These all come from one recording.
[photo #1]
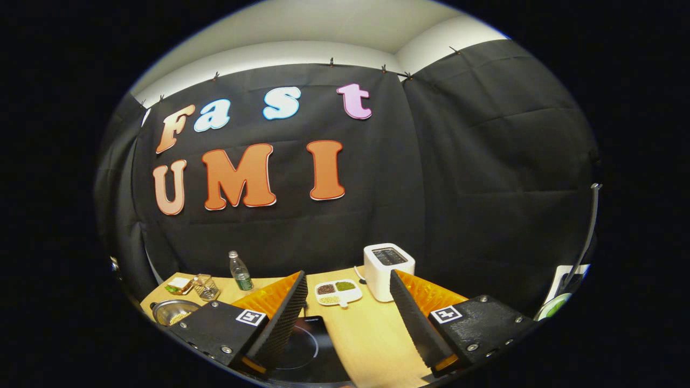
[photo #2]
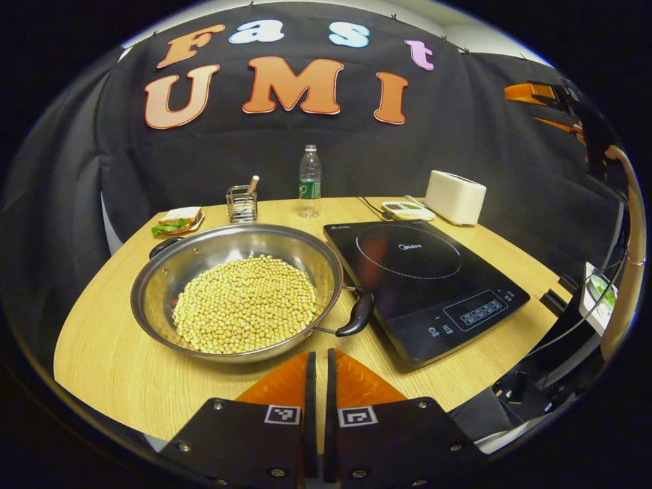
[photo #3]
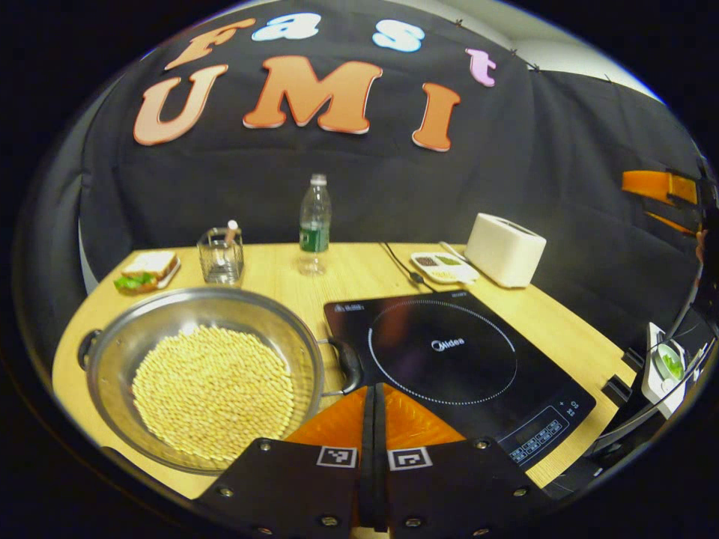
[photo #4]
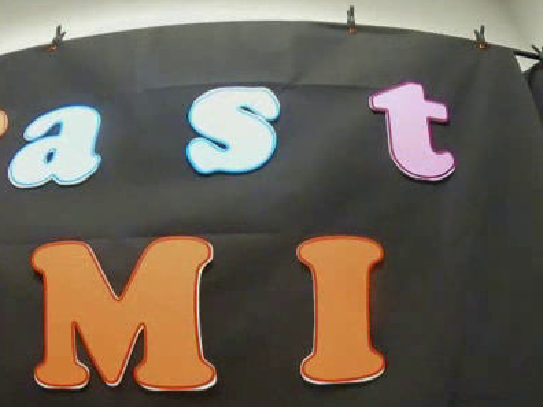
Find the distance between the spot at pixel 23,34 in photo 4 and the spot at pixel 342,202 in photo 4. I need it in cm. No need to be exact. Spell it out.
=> One hundred forty-five centimetres.
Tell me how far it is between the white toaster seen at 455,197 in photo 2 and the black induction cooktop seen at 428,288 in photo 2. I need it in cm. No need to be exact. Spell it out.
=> Forty-five centimetres.
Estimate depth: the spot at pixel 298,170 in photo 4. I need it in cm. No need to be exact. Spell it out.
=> Ninety-two centimetres.
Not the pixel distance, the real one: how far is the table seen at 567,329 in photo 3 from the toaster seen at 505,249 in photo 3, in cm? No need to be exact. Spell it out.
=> Twenty-six centimetres.
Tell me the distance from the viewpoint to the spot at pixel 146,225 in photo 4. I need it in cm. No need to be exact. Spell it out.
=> Eighty-five centimetres.
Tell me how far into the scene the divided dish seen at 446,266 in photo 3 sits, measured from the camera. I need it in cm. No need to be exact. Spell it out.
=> Fifty-five centimetres.
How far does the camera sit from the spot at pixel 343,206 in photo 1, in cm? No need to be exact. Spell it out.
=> Eighty-three centimetres.
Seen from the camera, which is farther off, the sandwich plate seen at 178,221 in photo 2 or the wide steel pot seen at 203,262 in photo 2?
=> The sandwich plate.
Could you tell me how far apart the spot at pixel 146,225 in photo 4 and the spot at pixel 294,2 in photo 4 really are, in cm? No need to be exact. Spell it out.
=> One hundred twenty-two centimetres.
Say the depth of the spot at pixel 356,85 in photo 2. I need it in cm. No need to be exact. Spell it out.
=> Sixty-two centimetres.
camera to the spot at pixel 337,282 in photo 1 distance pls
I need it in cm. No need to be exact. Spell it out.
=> Sixty-one centimetres.
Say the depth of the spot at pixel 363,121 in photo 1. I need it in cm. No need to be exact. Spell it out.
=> Eighty-seven centimetres.
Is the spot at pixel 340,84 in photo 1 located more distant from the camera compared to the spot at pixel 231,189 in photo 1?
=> Yes.
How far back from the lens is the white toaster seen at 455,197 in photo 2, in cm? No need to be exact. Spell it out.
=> Fifty-seven centimetres.
